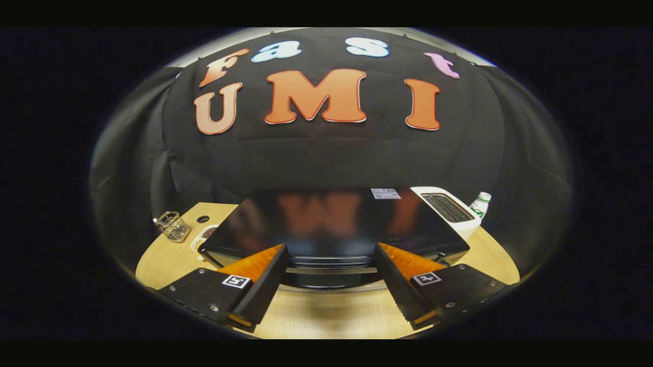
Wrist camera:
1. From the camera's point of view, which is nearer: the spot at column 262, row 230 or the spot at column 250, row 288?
The spot at column 250, row 288
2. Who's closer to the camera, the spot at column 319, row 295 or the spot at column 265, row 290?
The spot at column 265, row 290
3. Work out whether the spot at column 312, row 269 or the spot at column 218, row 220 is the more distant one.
The spot at column 218, row 220
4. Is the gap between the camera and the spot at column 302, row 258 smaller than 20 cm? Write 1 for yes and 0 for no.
1
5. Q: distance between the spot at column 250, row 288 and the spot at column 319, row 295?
19.9 cm
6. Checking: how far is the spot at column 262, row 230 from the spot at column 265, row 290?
12.8 cm
